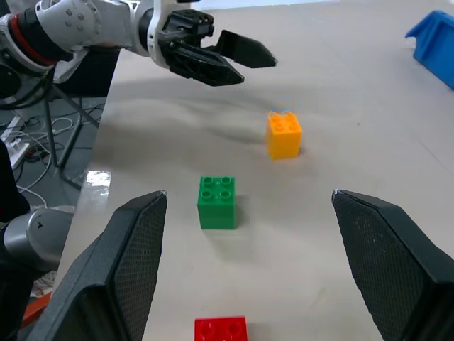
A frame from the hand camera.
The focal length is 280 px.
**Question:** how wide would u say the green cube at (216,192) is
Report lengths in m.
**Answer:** It's about 0.03 metres across.

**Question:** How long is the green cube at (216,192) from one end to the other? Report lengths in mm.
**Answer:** It comes to about 43 millimetres.

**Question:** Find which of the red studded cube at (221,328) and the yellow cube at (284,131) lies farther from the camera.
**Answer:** The yellow cube is the farther one.

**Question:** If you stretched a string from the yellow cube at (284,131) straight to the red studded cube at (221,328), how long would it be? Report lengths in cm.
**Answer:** approx 18 centimetres

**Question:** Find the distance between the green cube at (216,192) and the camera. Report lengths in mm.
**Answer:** 222 millimetres.

